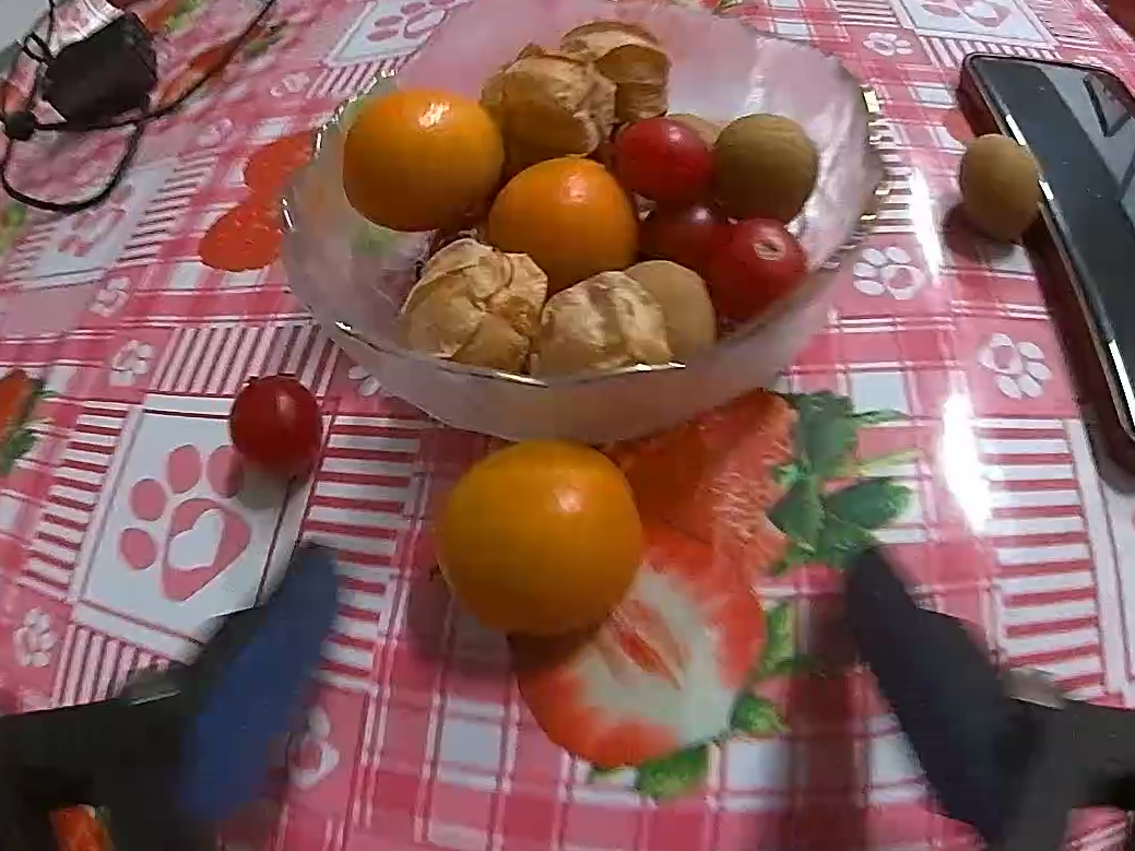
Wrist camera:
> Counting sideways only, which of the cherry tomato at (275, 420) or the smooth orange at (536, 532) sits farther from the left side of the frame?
the smooth orange
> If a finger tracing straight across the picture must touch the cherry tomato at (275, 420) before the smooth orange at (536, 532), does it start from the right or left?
left
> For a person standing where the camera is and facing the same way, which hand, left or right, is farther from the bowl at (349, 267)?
right
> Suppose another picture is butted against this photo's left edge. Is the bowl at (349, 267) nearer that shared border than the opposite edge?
yes
